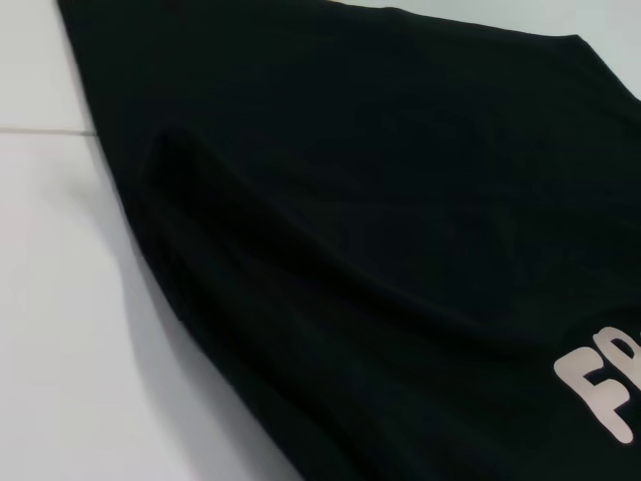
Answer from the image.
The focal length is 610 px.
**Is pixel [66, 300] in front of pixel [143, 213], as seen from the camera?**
Yes.

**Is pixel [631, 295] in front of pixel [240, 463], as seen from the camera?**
No.

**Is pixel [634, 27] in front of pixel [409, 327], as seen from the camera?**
No.

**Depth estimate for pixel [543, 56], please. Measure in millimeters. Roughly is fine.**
558 millimetres.

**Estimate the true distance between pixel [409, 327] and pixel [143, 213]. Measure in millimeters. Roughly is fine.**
128 millimetres.

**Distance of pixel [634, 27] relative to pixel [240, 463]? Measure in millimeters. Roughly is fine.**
784 millimetres.

